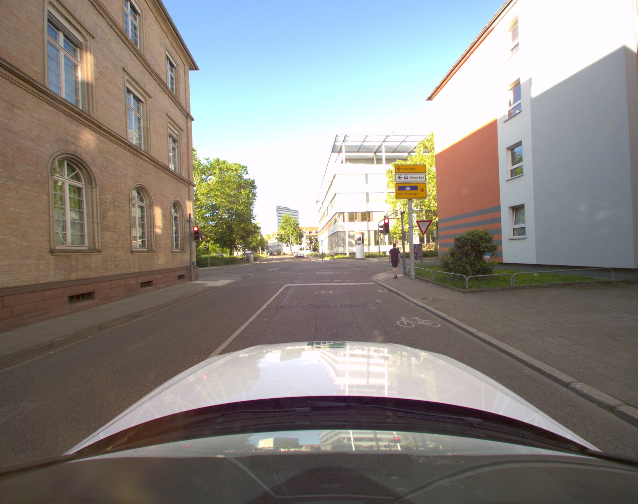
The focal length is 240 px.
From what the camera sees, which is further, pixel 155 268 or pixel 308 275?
pixel 308 275

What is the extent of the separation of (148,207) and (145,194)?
58 centimetres

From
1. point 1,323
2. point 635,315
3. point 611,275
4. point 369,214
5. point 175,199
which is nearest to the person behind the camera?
point 635,315

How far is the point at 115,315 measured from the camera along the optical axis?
640cm

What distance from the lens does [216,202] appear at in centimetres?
3336

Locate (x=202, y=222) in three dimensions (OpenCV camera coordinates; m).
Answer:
(-16.67, -3.78, 32.97)

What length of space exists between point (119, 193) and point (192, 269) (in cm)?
598

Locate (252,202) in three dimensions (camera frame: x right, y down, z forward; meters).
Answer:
(-10.75, -7.12, 35.99)

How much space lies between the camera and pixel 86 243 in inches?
302

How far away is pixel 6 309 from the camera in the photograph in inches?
207

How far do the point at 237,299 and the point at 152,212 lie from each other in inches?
253

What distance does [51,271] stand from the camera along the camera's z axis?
635 centimetres

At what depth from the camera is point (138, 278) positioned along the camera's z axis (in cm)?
962

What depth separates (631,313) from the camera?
4645 millimetres

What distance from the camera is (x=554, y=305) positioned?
5471 millimetres

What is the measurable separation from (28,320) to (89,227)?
321 cm

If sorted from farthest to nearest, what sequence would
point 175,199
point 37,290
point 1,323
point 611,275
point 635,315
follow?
point 175,199, point 611,275, point 37,290, point 1,323, point 635,315

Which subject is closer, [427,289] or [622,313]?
[622,313]

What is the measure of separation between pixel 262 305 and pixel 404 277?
7600mm

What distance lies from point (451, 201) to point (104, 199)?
17.6 meters

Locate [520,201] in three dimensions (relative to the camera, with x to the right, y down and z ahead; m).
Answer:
(8.88, -2.16, 10.74)

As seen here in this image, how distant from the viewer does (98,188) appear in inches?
313

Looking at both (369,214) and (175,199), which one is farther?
(369,214)
